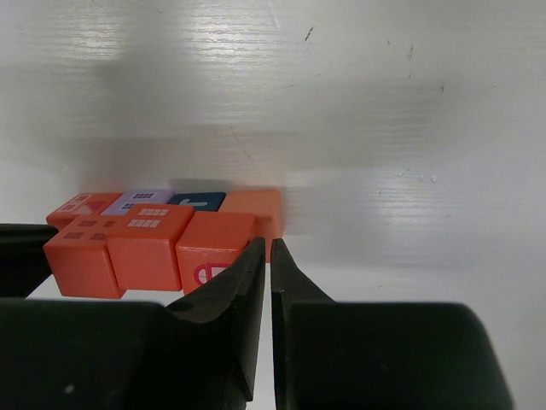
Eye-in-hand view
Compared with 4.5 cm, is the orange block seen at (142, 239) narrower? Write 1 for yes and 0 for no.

1

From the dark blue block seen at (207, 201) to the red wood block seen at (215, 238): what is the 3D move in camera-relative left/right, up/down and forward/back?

right: 1.1 cm; down: 1.6 cm; back: 3.8 cm

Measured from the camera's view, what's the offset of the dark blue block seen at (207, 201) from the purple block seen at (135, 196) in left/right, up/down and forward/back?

right: 4.2 cm; down: 0.2 cm; back: 0.7 cm

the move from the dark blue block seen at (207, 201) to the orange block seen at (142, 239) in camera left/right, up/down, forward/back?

left: 1.8 cm; down: 1.6 cm; back: 4.2 cm

